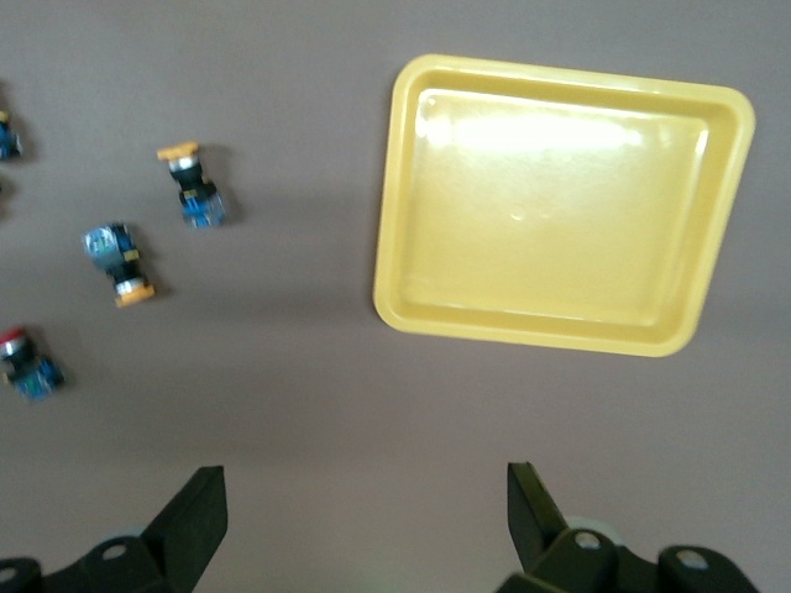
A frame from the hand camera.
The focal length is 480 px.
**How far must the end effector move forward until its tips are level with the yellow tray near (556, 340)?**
0.331 m

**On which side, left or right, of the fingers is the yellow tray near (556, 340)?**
Right

